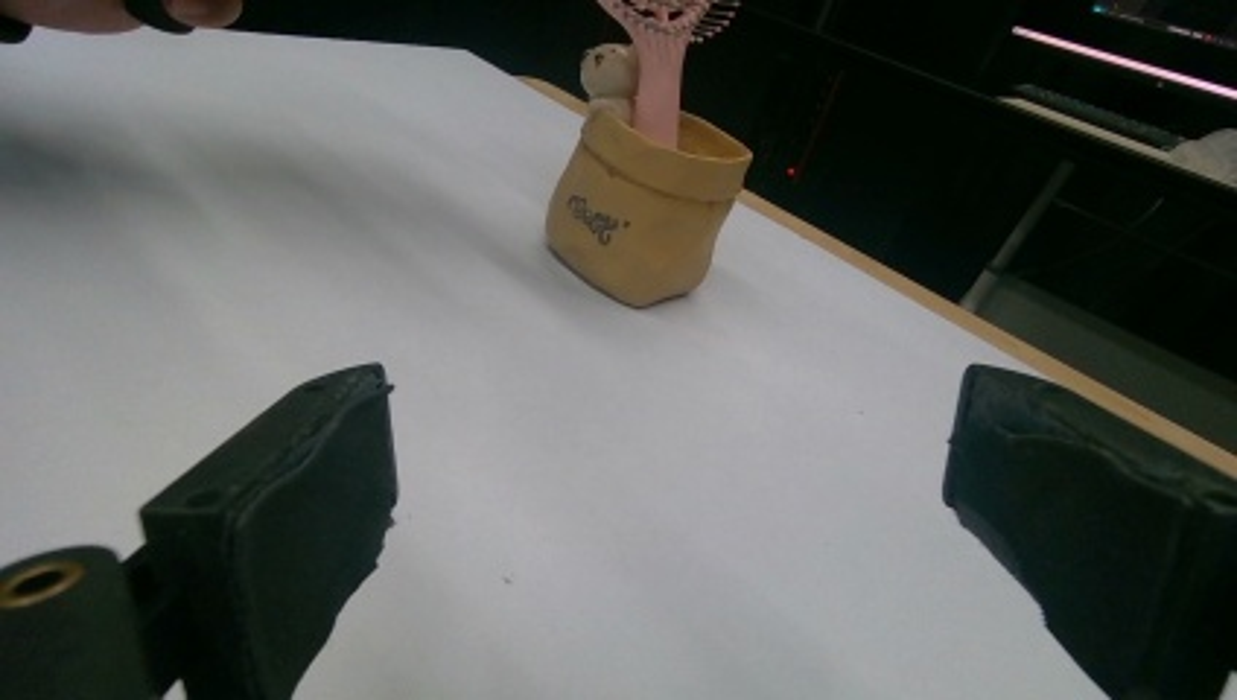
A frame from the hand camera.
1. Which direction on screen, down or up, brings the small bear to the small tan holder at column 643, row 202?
Down
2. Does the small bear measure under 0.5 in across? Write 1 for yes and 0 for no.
0
